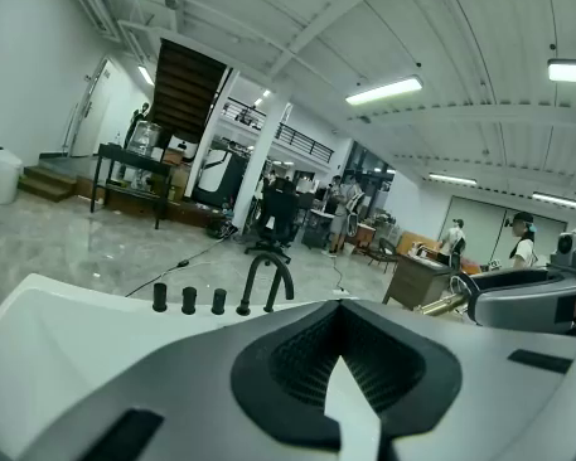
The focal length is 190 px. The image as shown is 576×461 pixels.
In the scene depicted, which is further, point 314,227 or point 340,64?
point 314,227

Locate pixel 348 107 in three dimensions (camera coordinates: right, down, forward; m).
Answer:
(1.028, -2.264, 2.967)

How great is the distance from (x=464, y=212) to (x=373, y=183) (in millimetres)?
2522

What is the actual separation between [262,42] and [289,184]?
2.087 meters

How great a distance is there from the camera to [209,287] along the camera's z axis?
1714 millimetres

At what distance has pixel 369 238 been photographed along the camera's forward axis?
4.572 meters

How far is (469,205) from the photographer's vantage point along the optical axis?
3294 millimetres

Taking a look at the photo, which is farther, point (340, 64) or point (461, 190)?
point (461, 190)

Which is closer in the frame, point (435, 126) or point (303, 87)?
point (435, 126)

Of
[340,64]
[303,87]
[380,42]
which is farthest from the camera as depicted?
[303,87]

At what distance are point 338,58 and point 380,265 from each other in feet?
13.581

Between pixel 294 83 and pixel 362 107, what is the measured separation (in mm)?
1284

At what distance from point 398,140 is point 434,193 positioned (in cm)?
178.2

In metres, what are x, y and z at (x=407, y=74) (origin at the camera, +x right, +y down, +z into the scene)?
(1.327, -1.854, 1.533)

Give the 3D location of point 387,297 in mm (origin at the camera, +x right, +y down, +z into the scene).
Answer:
(1161, 849, 2062)

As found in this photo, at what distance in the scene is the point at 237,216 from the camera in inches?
128.21

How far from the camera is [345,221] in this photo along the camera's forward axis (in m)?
3.459

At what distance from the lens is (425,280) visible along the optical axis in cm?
171.2

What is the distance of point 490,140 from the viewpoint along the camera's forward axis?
5.450 feet

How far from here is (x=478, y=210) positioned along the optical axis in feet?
10.279

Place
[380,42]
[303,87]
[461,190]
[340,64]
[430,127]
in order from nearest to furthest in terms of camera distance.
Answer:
[380,42] < [340,64] < [430,127] < [303,87] < [461,190]

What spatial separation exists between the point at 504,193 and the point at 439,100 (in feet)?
10.854

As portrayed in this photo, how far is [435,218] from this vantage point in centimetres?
382.7
